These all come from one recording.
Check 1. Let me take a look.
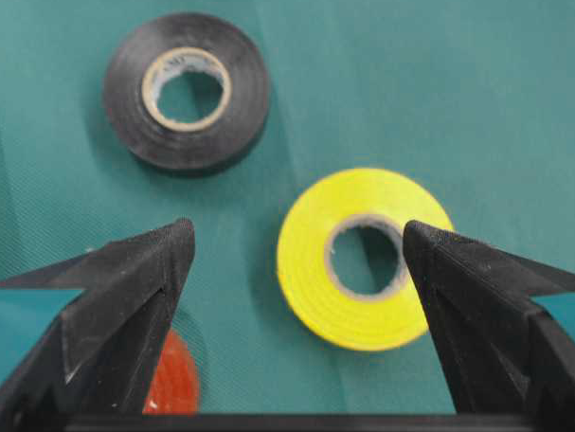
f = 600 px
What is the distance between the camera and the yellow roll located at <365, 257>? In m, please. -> 0.264 meters
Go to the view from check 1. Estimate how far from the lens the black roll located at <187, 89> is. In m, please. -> 0.273 meters
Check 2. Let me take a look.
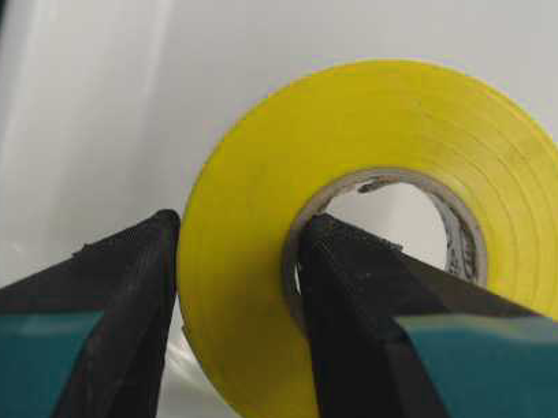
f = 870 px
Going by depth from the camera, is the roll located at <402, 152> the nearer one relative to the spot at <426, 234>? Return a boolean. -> true
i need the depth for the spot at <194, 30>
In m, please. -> 0.224 meters
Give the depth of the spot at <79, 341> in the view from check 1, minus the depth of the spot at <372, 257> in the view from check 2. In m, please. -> -0.031 meters
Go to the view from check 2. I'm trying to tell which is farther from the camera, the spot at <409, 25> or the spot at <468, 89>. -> the spot at <409, 25>
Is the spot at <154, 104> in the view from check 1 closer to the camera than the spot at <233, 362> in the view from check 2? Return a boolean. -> false
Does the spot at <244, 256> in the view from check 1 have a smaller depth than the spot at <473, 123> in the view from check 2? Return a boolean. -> false
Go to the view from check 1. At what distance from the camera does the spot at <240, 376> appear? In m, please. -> 0.253 meters
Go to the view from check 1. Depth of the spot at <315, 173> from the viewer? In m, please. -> 0.269 meters
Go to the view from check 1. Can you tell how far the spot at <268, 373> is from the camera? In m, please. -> 0.254 meters
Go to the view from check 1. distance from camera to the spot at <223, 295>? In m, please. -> 0.258 meters
